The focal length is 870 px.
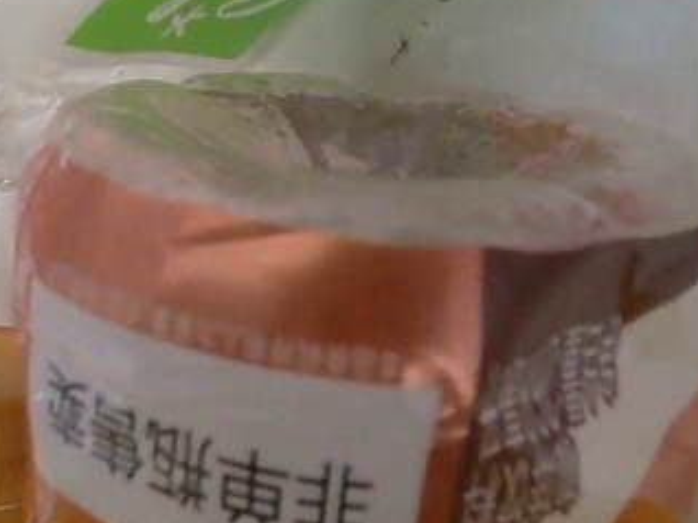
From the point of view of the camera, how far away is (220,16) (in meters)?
0.087

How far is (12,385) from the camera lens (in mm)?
97

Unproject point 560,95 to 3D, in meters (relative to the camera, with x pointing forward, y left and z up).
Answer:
(0.101, -0.025, 0.019)

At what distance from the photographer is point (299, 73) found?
0.111 m

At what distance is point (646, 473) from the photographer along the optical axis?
6.1 centimetres

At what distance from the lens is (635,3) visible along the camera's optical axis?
0.319 feet

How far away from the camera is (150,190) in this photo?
0.172 feet

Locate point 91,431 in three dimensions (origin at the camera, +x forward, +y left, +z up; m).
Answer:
(0.056, 0.017, -0.011)

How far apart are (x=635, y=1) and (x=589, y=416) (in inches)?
2.34

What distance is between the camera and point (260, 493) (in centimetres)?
5.1

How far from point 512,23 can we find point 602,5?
1.0cm

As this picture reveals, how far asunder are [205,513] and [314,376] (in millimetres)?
12

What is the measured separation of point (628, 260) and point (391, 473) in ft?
0.065

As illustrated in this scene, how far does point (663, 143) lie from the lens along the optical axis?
9.6cm

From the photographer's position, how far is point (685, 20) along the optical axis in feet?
0.314

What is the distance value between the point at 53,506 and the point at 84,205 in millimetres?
22

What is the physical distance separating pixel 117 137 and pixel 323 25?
0.053 metres

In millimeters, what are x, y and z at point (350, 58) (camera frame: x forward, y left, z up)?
(109, 0, 26)
